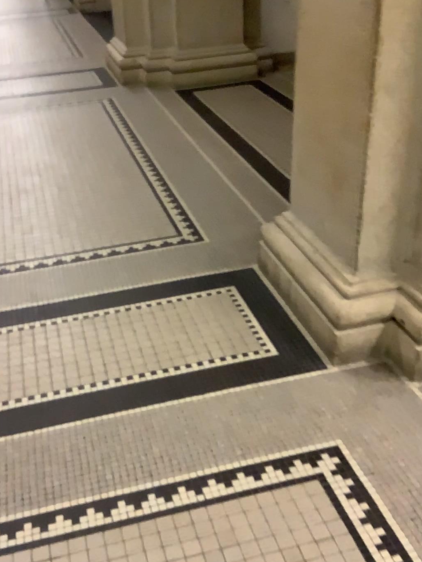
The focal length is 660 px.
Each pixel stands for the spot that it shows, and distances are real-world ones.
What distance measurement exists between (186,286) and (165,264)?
0.72ft

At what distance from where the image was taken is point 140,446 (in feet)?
6.11

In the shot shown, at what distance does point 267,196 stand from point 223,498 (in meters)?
1.98

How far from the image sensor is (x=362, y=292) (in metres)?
2.10

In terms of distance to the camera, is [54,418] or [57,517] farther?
[54,418]

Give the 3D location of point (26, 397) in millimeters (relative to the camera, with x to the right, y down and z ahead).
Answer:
(-582, 367, 2058)

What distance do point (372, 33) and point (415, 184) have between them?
445 mm

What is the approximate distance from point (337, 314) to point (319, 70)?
0.76 meters

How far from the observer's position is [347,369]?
214cm

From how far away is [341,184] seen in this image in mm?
2127

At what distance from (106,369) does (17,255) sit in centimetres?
100

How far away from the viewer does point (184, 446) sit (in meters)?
1.86

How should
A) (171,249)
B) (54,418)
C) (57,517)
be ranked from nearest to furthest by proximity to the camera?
1. (57,517)
2. (54,418)
3. (171,249)

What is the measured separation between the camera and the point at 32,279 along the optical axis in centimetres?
272

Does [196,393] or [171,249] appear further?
[171,249]

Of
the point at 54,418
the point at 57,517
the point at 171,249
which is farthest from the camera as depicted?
the point at 171,249

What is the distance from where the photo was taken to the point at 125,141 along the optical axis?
4.21m

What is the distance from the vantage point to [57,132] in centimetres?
445

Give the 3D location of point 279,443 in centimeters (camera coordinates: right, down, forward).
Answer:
(19, 45, 186)

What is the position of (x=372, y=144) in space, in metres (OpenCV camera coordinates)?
(0.45, -0.39, 1.90)

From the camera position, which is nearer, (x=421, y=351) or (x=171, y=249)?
(x=421, y=351)

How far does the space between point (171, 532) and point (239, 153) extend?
272 centimetres

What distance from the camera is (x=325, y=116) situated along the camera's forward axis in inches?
82.8
